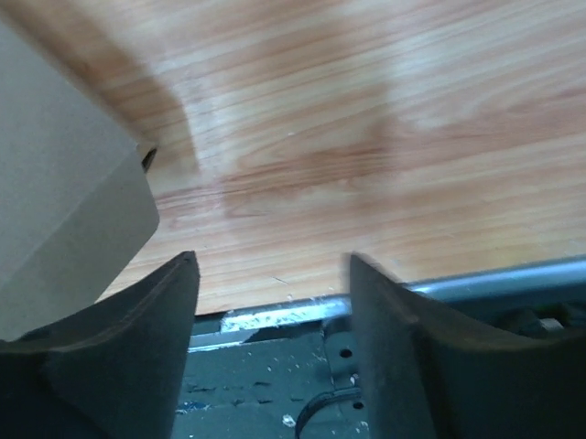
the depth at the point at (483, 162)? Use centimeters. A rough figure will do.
around 16 cm
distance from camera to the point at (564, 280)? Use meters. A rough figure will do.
around 0.18 m
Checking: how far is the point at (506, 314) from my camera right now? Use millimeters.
around 179 mm
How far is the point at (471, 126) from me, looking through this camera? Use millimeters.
around 152 mm
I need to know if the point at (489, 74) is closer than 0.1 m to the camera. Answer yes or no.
no
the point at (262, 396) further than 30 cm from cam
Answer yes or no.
no
